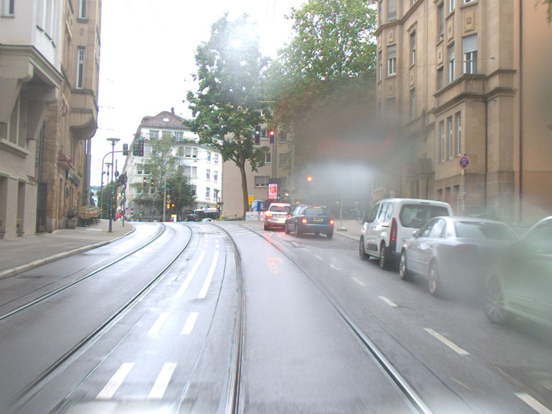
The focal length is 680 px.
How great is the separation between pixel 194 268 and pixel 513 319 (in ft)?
26.1

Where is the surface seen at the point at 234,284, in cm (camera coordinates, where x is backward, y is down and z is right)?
(-1261, 137, -76)

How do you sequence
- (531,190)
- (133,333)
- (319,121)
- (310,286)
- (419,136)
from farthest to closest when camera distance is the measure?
(319,121) → (419,136) → (531,190) → (310,286) → (133,333)

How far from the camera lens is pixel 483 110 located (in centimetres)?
2981

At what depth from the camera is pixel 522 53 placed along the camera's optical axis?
28.6 m

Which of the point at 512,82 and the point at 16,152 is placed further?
the point at 512,82

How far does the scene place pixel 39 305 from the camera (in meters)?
9.94

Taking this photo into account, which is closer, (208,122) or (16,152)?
(16,152)

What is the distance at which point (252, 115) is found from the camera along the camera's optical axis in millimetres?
78064

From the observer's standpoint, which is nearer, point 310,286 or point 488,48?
point 310,286

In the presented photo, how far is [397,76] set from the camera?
43.6 meters

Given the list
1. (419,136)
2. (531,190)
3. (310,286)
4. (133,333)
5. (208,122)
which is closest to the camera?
(133,333)

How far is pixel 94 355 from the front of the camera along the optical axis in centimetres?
668

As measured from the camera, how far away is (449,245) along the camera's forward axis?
11984 mm

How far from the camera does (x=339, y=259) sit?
62.0ft

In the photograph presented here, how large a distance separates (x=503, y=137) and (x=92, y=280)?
817 inches

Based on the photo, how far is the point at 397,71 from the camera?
43.6m

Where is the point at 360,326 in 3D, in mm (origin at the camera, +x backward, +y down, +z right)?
(-8506, 1420, 1060)

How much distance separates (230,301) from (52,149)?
21.4m

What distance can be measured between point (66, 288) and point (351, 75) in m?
60.4

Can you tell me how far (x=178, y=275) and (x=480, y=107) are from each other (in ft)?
65.8

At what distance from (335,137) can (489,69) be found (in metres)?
39.7

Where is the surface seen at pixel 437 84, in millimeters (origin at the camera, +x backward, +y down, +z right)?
(-36751, -6313, 8792)
